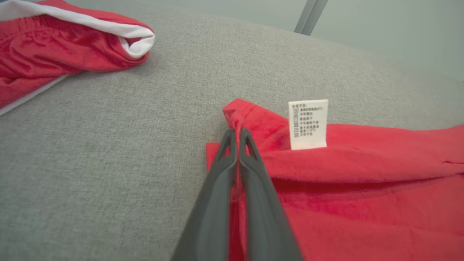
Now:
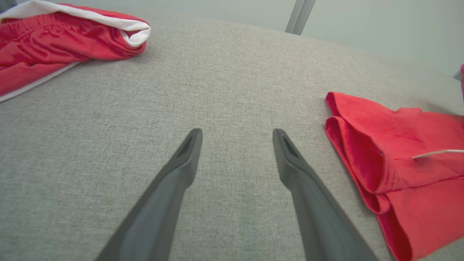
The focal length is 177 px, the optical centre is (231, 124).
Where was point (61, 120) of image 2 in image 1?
[47, 153]
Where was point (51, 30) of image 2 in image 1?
[35, 38]
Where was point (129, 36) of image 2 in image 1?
[129, 44]
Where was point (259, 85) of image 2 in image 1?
[279, 104]
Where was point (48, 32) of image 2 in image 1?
[32, 40]
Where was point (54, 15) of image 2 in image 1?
[39, 18]
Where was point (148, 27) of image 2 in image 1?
[152, 35]
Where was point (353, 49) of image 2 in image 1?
[372, 56]
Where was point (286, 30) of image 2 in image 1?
[296, 29]
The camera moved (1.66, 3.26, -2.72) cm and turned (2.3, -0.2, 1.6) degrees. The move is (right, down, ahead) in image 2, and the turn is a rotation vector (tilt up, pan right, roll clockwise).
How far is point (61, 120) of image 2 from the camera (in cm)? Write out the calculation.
Same point in image 1: (47, 153)
Lens distortion: too large to triangulate
Depth ≈ 14.5 cm
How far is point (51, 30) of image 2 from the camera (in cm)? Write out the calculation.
Same point in image 1: (35, 38)
Lens distortion: too large to triangulate
Depth ≈ 16.4 cm
